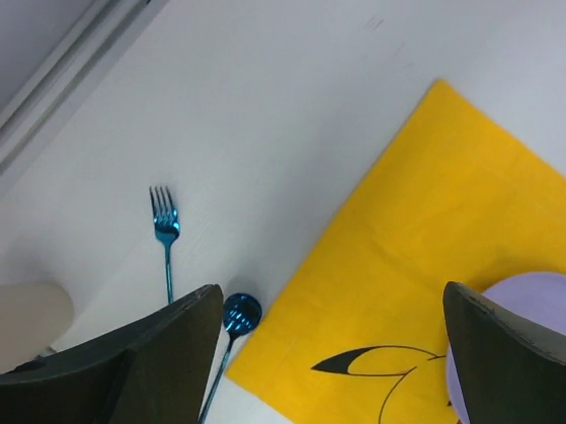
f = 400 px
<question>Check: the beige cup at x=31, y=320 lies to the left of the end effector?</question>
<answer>yes</answer>
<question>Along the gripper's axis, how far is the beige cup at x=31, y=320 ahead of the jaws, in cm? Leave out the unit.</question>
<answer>7.4</answer>
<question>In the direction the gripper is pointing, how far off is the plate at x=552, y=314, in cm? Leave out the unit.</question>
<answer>13.9</answer>
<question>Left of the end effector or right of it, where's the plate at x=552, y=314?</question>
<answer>right</answer>
